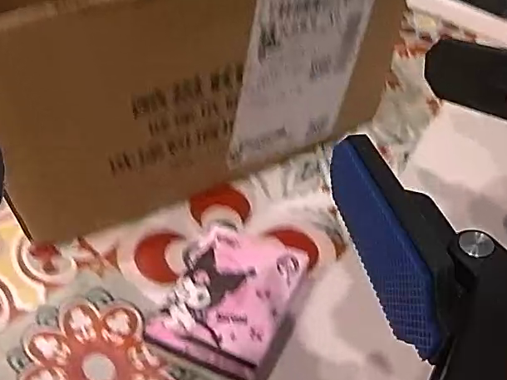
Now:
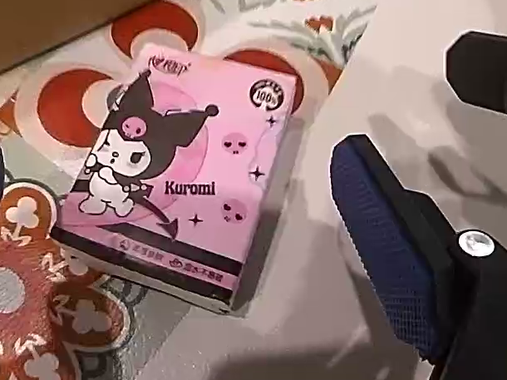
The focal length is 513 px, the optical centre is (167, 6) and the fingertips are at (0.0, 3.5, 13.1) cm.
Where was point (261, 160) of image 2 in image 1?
[278, 305]
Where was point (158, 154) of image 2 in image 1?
[215, 296]
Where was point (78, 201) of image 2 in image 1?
[161, 320]
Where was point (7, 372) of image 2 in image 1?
out of view
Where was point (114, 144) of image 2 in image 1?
[188, 287]
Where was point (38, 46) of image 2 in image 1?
[138, 211]
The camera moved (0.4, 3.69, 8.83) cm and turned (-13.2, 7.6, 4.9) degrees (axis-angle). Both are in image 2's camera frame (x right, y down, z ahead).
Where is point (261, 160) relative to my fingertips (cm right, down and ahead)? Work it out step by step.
In image 1: (278, 305)
Lens distortion: too large to triangulate
Estimated depth ≈ 13.5 cm
Right of the camera ≈ 2.6 cm
Down from the camera ≈ 4.2 cm
Offset = (right, down, depth) - fingertips = (2.6, 4.2, 13.5) - (0.0, 3.5, 13.1) = (2.6, 0.7, 0.4) cm
Between the fingers? maybe
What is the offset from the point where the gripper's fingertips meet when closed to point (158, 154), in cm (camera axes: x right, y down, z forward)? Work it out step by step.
In image 1: (215, 296)
Lens distortion: too large to triangulate
Estimated depth ≈ 13.7 cm
Right of the camera ≈ -0.2 cm
Down from the camera ≈ 4.1 cm
Offset = (right, down, depth) - fingertips = (-0.2, 4.1, 13.7) - (0.0, 3.5, 13.1) = (-0.2, 0.6, 0.6) cm
Between the fingers? yes
